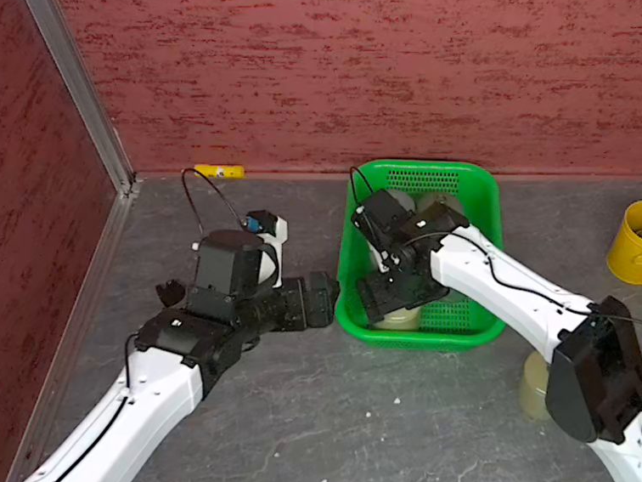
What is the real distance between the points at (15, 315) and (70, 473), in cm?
58.3
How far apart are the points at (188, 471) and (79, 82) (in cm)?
67.8
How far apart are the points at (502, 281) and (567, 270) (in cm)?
51.0
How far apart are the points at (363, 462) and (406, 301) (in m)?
0.24
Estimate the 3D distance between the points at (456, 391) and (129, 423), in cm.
56.3
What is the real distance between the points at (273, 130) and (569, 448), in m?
0.76
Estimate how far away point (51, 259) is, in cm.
102.4
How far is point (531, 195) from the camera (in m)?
1.22
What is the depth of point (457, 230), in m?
0.70
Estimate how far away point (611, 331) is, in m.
0.59
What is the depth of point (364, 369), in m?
0.97
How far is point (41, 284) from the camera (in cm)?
98.7
